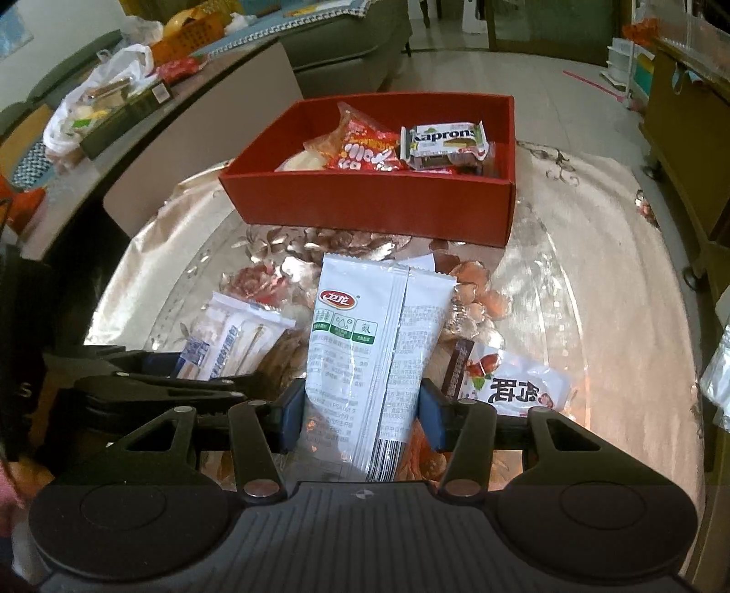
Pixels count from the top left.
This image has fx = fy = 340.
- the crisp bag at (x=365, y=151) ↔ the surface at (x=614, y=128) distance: 100.6 cm.
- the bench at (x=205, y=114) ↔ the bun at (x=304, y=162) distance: 30.5 cm.
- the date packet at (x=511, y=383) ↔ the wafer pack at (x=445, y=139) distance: 22.0 cm.
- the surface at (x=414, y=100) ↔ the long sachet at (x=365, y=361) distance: 34.2 cm.
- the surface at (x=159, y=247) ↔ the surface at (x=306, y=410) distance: 36.9 cm.
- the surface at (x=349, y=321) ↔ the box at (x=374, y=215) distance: 16.9 cm.
